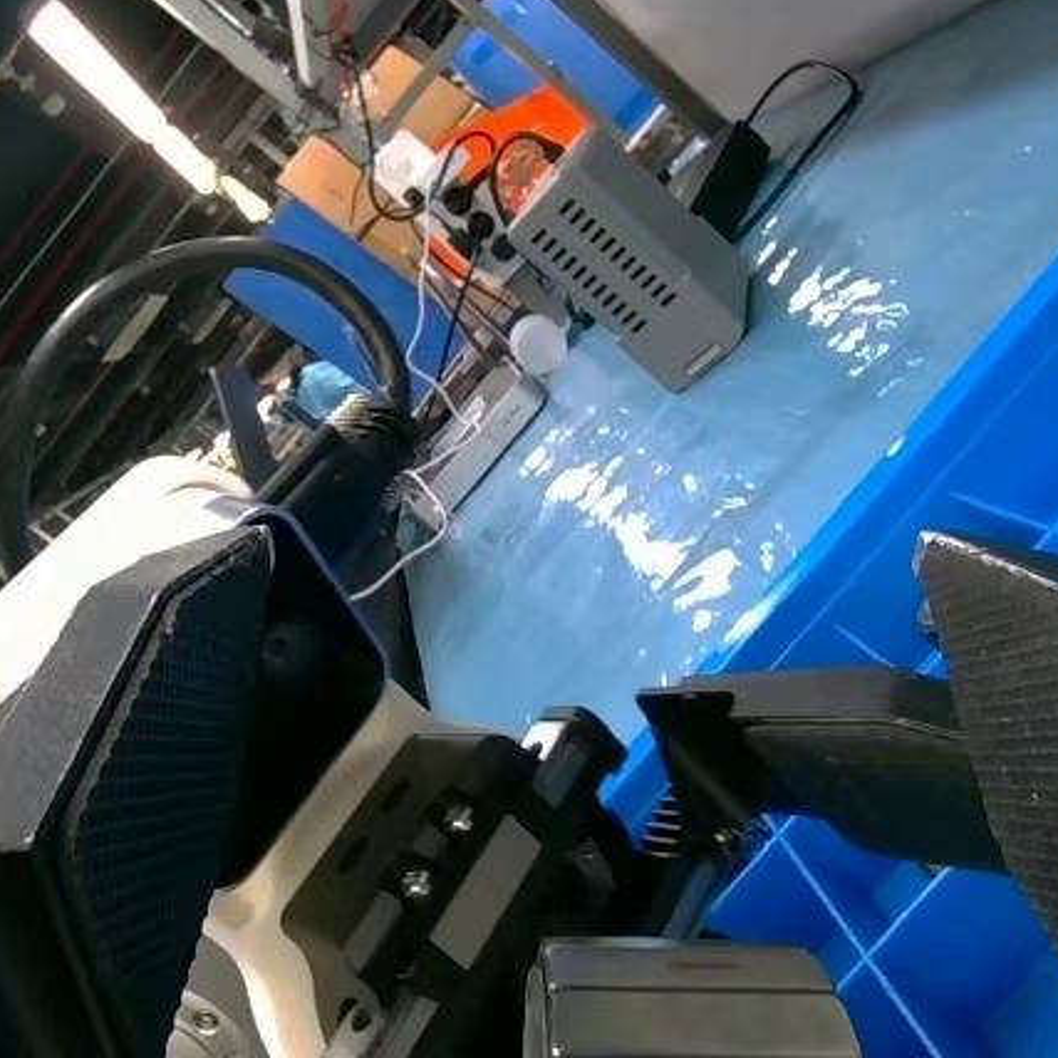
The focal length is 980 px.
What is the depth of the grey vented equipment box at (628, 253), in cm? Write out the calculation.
Physical span ≈ 17.6 cm
Edges: (545, 180), (732, 346)
Apparent span = √((732 - 545)² + (346 - 180)²) = 250 px
Distance = focal length × physical span / apparent span = 980 × 17.6 / 250 = 69.0 cm
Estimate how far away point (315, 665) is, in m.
0.137
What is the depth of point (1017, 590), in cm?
8.7
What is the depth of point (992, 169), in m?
0.533
